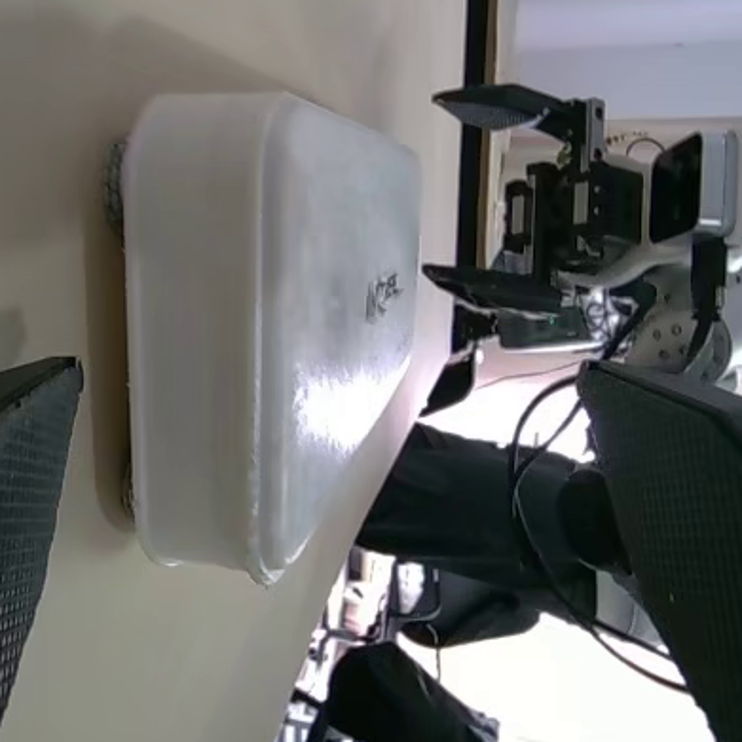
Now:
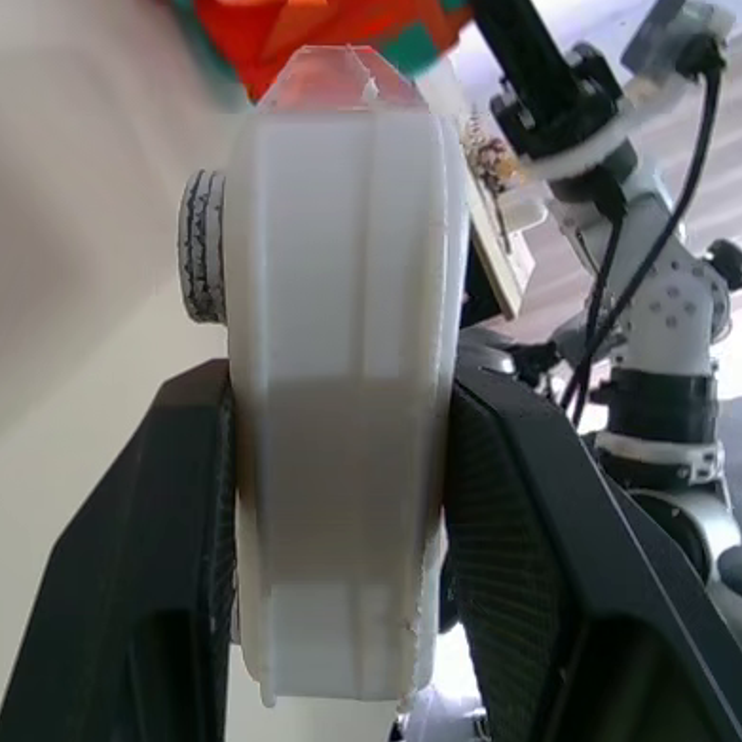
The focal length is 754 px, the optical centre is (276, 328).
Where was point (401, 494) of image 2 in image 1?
moved
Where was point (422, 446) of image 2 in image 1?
moved
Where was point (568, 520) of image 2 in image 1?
on the gripper
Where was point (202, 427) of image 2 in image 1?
on the gripper
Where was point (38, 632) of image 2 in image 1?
on the gripper
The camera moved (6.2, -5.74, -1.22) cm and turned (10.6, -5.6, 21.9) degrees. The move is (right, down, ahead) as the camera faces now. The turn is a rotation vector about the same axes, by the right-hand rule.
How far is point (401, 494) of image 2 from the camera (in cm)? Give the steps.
In image 1: it moved, so can't triangulate
Estimated depth ≈ 8.8 cm
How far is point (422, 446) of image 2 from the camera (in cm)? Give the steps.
In image 1: it moved, so can't triangulate
Estimated depth ≈ 8.6 cm
